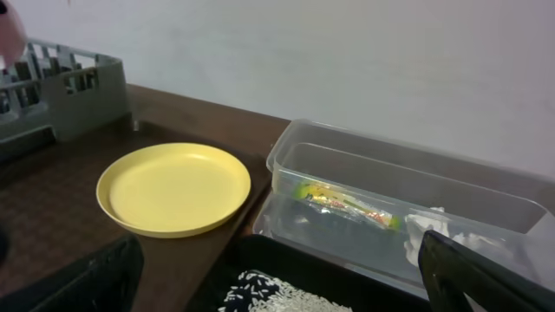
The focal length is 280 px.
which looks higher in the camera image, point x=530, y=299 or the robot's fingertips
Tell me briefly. In the camera image, the robot's fingertips appear higher than point x=530, y=299.
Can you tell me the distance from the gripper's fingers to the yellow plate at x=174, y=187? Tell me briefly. I'd put it at 12.2 inches.
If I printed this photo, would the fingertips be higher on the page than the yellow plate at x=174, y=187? No.
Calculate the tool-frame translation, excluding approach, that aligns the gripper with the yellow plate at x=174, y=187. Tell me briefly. It's 5.3 inches left and 4.9 inches down.
